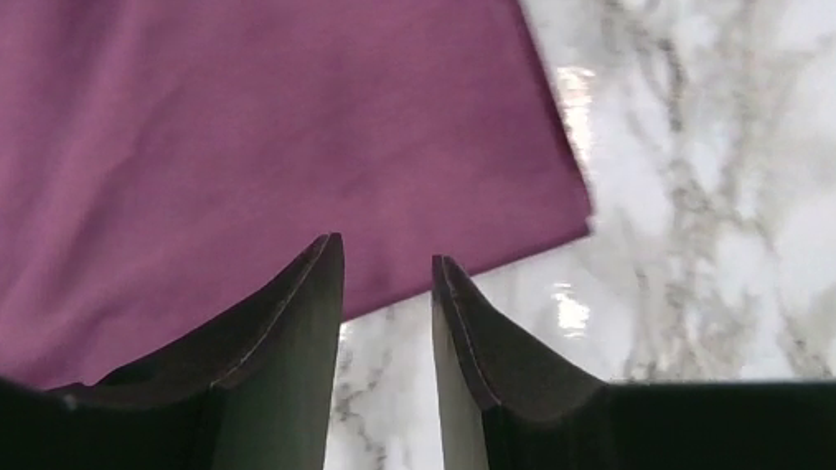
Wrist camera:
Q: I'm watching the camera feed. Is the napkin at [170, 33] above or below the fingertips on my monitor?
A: The napkin at [170, 33] appears above the fingertips in the photo.
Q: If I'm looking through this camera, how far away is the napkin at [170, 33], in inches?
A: The distance from the camera to the napkin at [170, 33] comes out to 8.0 inches.
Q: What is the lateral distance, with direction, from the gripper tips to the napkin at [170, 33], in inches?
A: In the left-right direction, the napkin at [170, 33] is displaced from the claw by 2.7 inches left.
